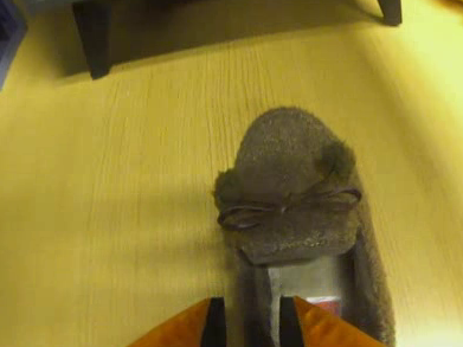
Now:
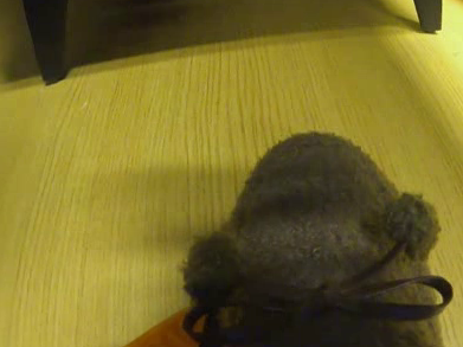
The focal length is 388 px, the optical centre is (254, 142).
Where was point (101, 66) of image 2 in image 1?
[136, 63]
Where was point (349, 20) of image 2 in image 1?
[330, 18]
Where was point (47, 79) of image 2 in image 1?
[94, 76]
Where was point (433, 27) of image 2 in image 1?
[396, 22]
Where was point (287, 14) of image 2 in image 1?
[279, 17]
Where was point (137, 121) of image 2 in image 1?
[171, 105]
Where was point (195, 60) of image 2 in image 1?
[210, 58]
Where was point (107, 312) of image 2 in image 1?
[158, 236]
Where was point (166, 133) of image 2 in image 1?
[192, 113]
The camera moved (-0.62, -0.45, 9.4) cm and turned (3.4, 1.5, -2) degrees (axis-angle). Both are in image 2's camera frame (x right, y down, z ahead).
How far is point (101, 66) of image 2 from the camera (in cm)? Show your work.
Match in image 1: (136, 63)
Lens distortion: too large to triangulate
Depth by eye ≈ 28.0 cm
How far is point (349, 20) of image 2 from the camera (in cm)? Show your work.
Match in image 1: (330, 18)
Lens distortion: too large to triangulate
Depth by eye ≈ 30.9 cm
